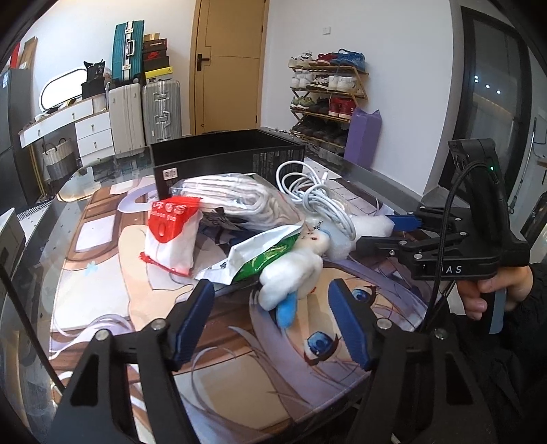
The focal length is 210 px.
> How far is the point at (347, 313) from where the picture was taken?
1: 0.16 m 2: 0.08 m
2
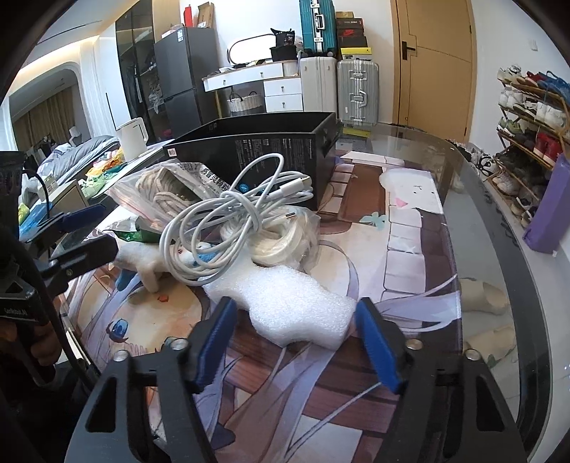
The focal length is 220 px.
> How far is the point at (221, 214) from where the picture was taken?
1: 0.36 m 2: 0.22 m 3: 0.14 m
3
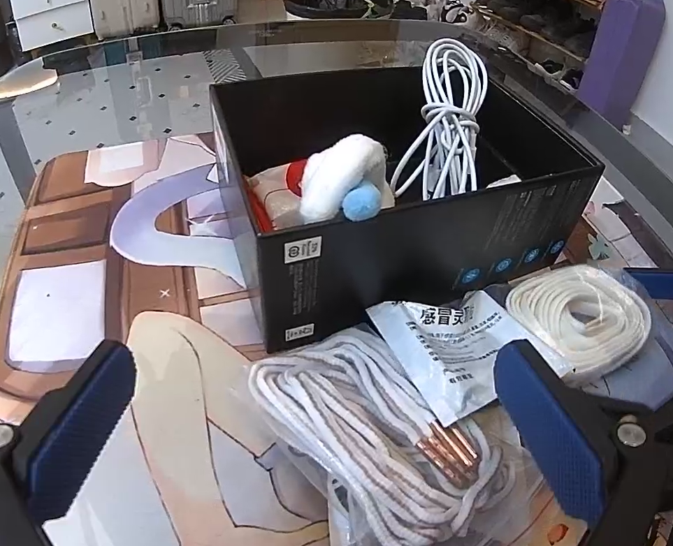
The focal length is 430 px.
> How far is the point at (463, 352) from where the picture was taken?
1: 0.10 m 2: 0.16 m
2
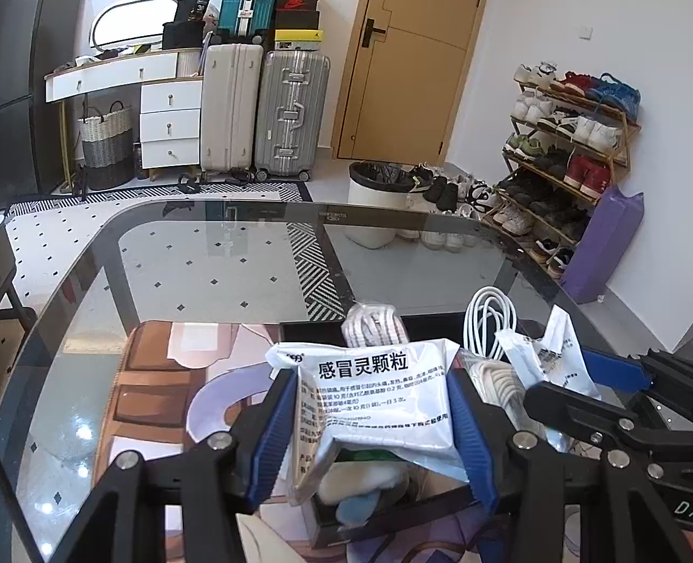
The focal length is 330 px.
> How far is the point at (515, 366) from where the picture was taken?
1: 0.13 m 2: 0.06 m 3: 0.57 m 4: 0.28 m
1
